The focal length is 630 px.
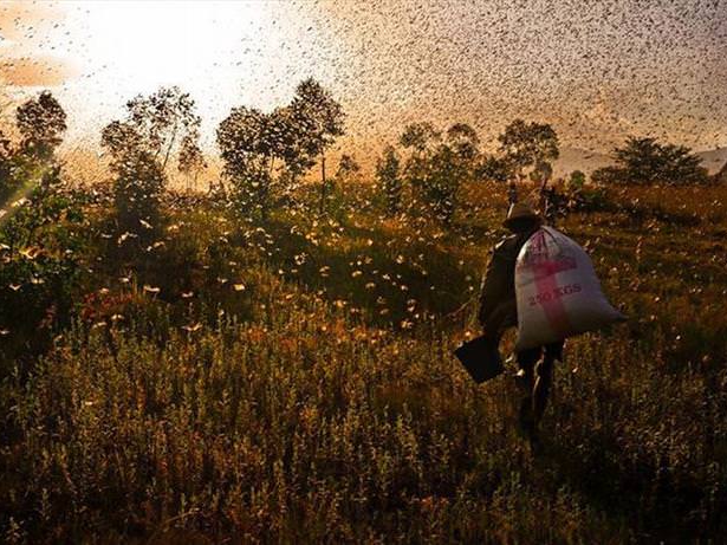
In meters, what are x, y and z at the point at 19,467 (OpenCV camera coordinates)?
(-2.68, 1.52, 4.84)

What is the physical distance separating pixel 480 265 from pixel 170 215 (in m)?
7.39

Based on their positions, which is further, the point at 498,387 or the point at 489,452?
the point at 498,387

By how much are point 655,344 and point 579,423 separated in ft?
9.25

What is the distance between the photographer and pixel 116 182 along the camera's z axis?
13.3 m

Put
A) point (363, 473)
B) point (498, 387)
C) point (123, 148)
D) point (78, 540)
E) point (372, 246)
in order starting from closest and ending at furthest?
1. point (78, 540)
2. point (363, 473)
3. point (498, 387)
4. point (372, 246)
5. point (123, 148)

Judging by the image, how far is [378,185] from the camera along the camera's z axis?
77.6 feet

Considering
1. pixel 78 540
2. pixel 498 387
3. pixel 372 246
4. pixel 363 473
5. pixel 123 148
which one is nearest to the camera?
pixel 78 540

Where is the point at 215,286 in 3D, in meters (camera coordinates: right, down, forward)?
(-2.39, 0.23, 10.12)

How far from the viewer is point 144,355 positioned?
6.60 m

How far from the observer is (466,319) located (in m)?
9.36

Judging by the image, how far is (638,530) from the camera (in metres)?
4.40

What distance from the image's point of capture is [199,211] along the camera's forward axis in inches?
700

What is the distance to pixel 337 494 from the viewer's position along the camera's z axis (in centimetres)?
437

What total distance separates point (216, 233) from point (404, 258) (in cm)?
462

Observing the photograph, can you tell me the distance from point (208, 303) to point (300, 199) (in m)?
14.9

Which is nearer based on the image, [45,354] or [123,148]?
[45,354]

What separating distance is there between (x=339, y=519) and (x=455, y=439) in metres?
1.49

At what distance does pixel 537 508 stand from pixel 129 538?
2.79 meters

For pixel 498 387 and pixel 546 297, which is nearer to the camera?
pixel 546 297

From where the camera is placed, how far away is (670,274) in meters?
12.4

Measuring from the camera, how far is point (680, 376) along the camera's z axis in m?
7.24

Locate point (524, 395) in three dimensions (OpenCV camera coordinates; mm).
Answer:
(1459, 1116, 5734)
